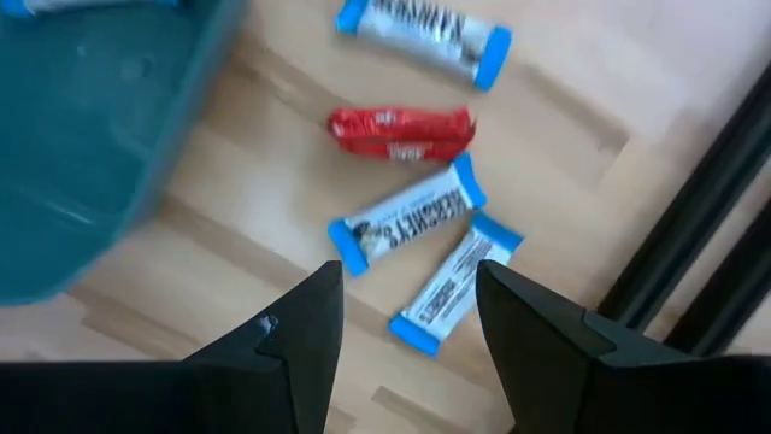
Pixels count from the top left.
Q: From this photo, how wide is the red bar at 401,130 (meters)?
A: 0.028 m or so.
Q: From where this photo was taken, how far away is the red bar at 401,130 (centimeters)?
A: Estimated at 21.1 cm.
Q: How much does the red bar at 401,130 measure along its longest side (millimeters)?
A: It measures roughly 78 mm.
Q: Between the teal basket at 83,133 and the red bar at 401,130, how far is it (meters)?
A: The distance is about 0.180 m.
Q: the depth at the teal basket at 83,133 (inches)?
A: The camera is 8.6 in from the teal basket at 83,133.
